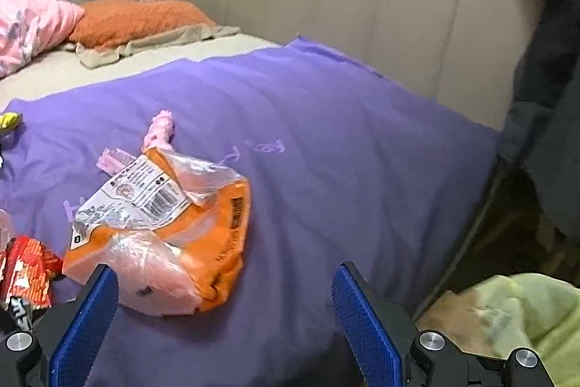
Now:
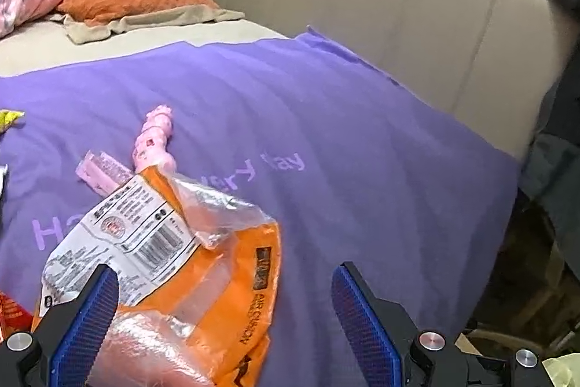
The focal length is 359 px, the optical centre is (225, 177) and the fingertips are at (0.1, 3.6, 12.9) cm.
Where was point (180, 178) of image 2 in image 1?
[174, 154]
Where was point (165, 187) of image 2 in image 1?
[162, 161]
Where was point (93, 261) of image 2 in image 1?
[109, 211]
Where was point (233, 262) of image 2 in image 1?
[217, 213]
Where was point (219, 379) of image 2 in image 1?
[198, 280]
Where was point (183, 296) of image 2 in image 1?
[176, 233]
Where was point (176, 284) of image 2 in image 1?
[171, 227]
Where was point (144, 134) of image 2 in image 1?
[150, 133]
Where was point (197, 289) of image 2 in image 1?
[187, 230]
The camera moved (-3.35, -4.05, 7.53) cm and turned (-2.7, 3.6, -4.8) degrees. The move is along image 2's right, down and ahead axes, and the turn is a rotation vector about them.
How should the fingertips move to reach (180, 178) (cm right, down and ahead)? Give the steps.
Same point in image 1: (174, 154)
Lens distortion: small
Without the rotation = (174, 154) rotated by (2.7, -3.6, 4.8) degrees = (153, 131)
Shift in y = 131 − 178 = -47 px
Pixels from centre = 131 − 177 = -46 px
Depth = (focal length × move down − pixels from centre × move ahead) / shift = (359 × (-4.05) − (-46) × 7.53) / (-47) = (-1453.95 − (-346.38)) / (-47) = -1107.57 / (-47) = 23.6 cm
Right of the camera = (x − centre x) × depth / focal length = (180 − 225) × 23.6 / 359 = -3.0 cm
Down from the camera = (y − centre y) × depth / focal length = (178 − 177) × 23.6 / 359 = 0.1 cm
Offset = (right, down, depth) − fingertips = (-3.0, 0.1, 23.6) − (0.1, 3.6, 12.9) = (-3.1, -3.5, 10.7) cm
Between the fingers? no
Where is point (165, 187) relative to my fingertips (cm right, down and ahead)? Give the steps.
Same point in image 1: (162, 161)
Lens distortion: small
Without the rotation = (162, 161) rotated by (2.7, -3.6, 4.8) degrees = (141, 137)
Shift in y = 137 − 187 = -50 px
Pixels from centre = 137 − 177 = -40 px
Depth = (focal length × move down − pixels from centre × move ahead) / shift = (359 × (-4.05) − (-40) × 7.53) / (-50) = (-1453.95 − (-301.2)) / (-50) = -1152.75 / (-50) = 23.1 cm
Right of the camera = (x − centre x) × depth / focal length = (165 − 225) × 23.1 / 359 = -3.9 cm
Down from the camera = (y − centre y) × depth / focal length = (187 − 177) × 23.1 / 359 = 0.6 cm
Offset = (right, down, depth) − fingertips = (-3.9, 0.6, 23.1) − (0.1, 3.6, 12.9) = (-4.0, -3.0, 10.2) cm
Between the fingers? no
